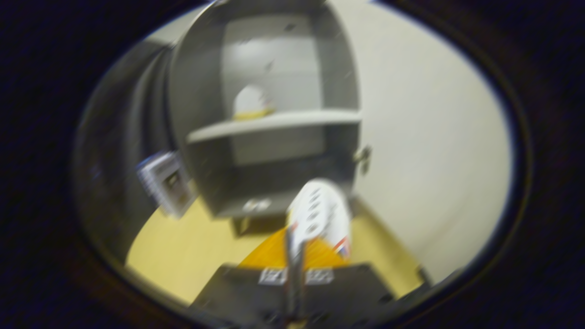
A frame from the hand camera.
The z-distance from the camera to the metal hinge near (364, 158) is 28 cm.
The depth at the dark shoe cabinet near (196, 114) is 24 cm.
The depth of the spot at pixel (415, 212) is 16 cm.
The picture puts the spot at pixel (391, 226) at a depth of 21 cm.
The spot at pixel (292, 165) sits 51 cm from the camera.
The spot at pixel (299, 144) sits 56 cm from the camera.
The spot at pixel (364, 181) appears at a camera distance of 29 cm.
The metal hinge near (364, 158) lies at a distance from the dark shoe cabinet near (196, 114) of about 36 cm.
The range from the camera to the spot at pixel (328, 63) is 33 cm.
